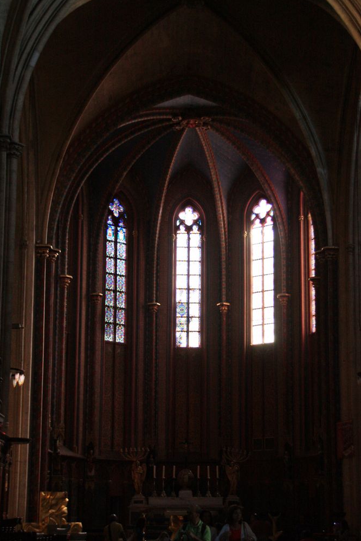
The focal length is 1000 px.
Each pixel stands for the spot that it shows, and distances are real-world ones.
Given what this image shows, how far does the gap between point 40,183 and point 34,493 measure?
8148 mm

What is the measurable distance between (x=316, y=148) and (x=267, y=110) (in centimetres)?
269

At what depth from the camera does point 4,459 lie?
20527 mm

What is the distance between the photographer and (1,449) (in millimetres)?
19996

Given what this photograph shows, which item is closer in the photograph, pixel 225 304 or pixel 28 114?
pixel 28 114

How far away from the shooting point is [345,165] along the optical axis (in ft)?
87.0

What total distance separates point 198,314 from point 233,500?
305 inches

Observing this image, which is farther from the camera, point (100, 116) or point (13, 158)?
point (100, 116)

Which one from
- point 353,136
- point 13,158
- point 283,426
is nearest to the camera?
point 13,158

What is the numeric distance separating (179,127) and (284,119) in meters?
4.29

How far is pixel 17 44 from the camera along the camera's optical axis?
781 inches

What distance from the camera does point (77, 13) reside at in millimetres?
25473

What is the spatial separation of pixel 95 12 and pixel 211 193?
1125 cm

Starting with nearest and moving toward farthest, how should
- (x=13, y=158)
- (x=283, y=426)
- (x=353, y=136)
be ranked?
(x=13, y=158) < (x=353, y=136) < (x=283, y=426)

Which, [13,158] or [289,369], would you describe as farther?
[289,369]

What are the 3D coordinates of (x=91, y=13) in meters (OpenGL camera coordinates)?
(-2.27, 6.56, -25.61)

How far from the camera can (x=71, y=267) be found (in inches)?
1287

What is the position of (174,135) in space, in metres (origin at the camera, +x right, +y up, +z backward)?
(-0.21, 4.46, -33.17)

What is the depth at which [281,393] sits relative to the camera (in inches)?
1275

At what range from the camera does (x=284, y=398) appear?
32079mm

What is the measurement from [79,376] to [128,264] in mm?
4760

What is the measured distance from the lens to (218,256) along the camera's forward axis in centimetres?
3506

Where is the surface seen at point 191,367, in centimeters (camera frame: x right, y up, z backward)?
(36, -334, -3434)
